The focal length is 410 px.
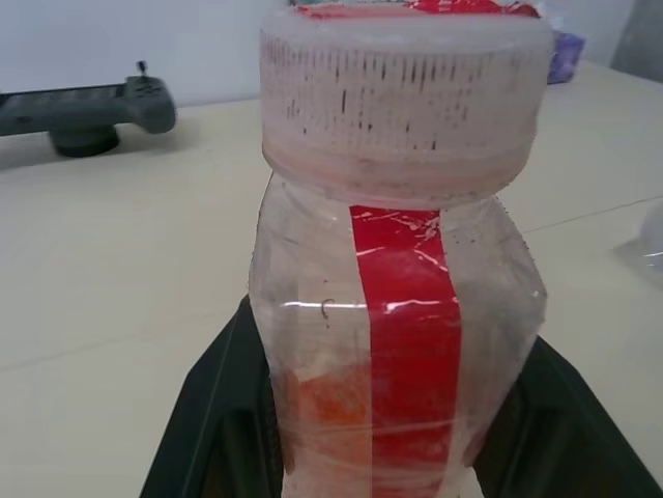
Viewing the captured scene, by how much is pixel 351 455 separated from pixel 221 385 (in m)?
0.023

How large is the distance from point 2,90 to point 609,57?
968mm

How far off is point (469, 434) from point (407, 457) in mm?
10

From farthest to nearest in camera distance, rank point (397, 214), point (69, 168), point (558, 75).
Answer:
point (558, 75) > point (69, 168) > point (397, 214)

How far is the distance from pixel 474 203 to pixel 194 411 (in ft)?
0.168

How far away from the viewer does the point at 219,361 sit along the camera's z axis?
0.065 meters

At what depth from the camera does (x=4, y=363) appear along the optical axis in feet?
0.707

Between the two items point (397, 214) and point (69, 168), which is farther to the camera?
point (69, 168)

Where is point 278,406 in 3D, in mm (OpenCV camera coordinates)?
(-9, 24, 65)

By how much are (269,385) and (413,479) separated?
0.028m

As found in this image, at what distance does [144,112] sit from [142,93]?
0.022 meters

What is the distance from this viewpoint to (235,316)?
0.074m

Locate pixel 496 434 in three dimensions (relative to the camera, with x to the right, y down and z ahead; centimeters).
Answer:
(2.6, 2.9, 6.5)

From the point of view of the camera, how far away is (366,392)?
0.058 meters

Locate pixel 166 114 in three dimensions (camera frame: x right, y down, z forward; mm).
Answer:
(-162, -132, 394)

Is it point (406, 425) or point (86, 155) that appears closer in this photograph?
point (406, 425)

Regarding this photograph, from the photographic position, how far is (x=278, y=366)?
0.203 feet

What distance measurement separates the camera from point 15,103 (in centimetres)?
38.1

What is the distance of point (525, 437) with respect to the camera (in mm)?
61

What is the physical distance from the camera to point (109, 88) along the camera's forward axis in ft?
1.367

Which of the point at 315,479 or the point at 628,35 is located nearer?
the point at 315,479

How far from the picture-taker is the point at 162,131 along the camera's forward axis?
1.311ft

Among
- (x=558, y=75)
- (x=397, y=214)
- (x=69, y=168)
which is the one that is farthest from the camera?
(x=558, y=75)
